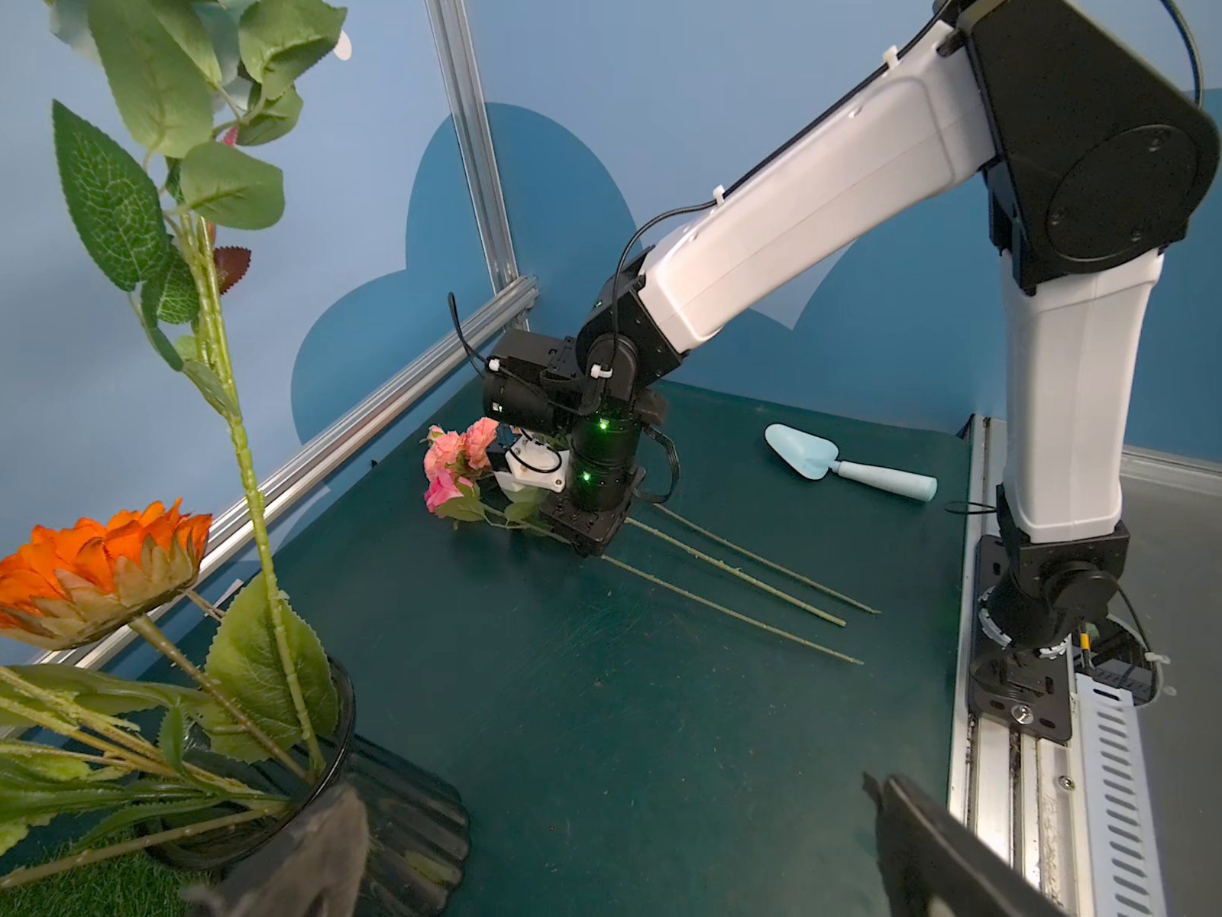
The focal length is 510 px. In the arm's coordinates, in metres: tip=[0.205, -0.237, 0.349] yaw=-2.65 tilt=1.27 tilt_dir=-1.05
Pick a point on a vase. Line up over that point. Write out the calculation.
Vase: pixel (416, 810)
Going straight down, the gripper lands: below the image
Gap right in the image ~ -0.151 m
Gap up in the image ~ 0.073 m
Image right, in the arm's axes = (cos(yaw), sin(yaw)) = (cos(-2.65), sin(-2.65)) = (-0.882, -0.472)
Image up, in the arm's axes = (-sin(yaw), cos(yaw)) = (0.472, -0.882)
Move = gap right * image right + gap up * image up = -0.151 * (-0.882, -0.472) + 0.073 * (0.472, -0.882) = (0.168, 0.007) m
New position = tip + move = (0.205, -0.237) + (0.168, 0.007) = (0.373, -0.230) m
Distance to move = sqrt(0.168**2 + 0.007**2) = 0.168 m
Lined up before moving (within 0.02 m)? 0.168 >= 0.02, so no
